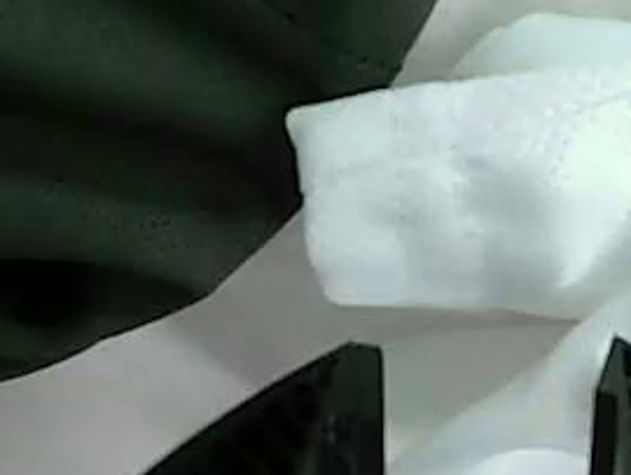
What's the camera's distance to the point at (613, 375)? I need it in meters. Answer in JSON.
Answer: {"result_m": 0.119}
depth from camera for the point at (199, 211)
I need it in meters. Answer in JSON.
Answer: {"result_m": 0.136}
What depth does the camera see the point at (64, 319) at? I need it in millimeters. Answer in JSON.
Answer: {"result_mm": 146}
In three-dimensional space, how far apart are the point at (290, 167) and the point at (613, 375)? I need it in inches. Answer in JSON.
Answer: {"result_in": 1.9}
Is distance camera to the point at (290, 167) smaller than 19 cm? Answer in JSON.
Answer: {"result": true}
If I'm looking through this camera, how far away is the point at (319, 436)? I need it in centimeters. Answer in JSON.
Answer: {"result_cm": 11.4}
